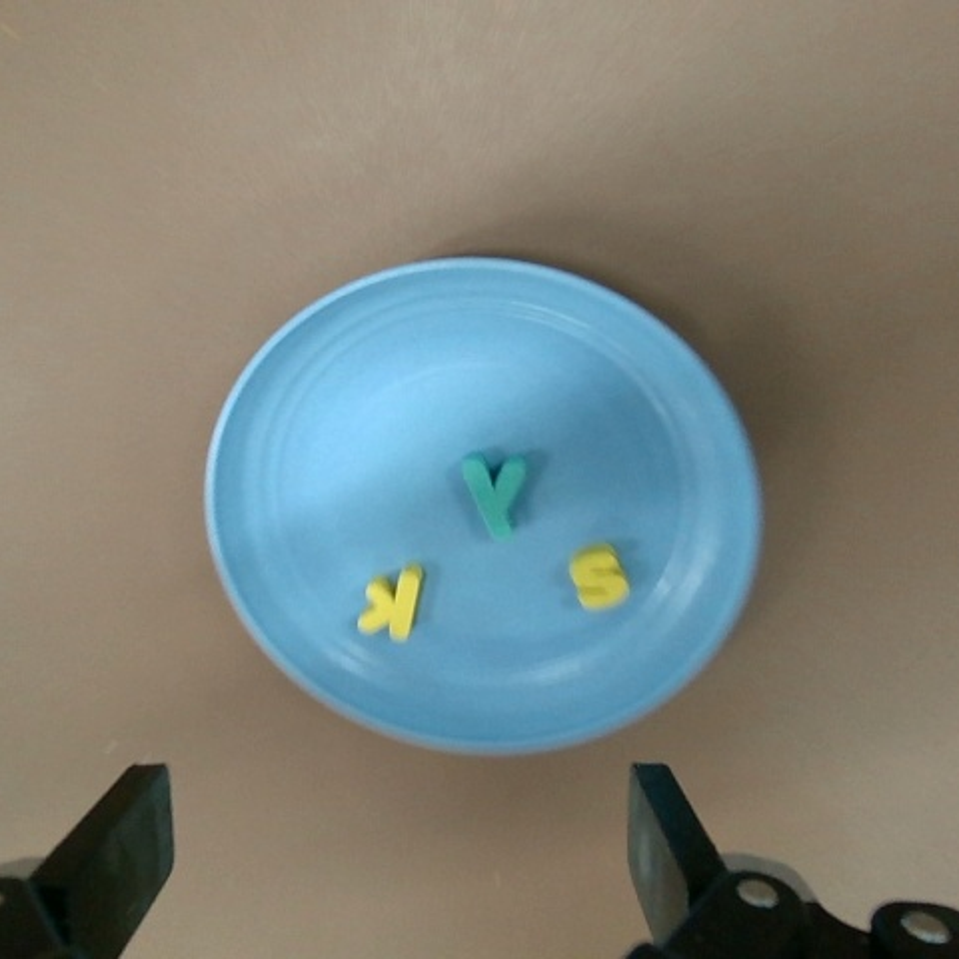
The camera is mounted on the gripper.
For a straight-on approach to the blue plate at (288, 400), what lateral and vertical repositioning does the gripper need first?
a: right by 2 in / up by 3 in
b: right by 2 in / down by 3 in
c: left by 2 in / up by 3 in
d: left by 2 in / down by 3 in
=> c
would 8.9 in of forward travel leave the gripper short of the blue plate
a: No
b: Yes
=> a
